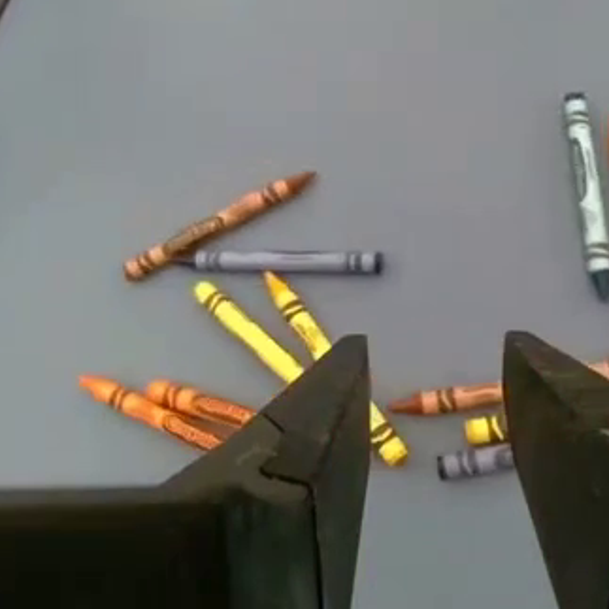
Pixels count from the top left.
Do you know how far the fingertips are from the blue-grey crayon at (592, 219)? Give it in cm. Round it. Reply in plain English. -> From the end effector fingertips to the blue-grey crayon at (592, 219) it is 15 cm.
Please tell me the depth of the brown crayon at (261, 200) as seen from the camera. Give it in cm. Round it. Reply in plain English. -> Along the camera's viewing axis, the brown crayon at (261, 200) is 26 cm out.
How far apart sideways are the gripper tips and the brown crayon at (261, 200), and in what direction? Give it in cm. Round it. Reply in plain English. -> Relative to the jaws, the side-to-side position of the brown crayon at (261, 200) is 6 cm left.
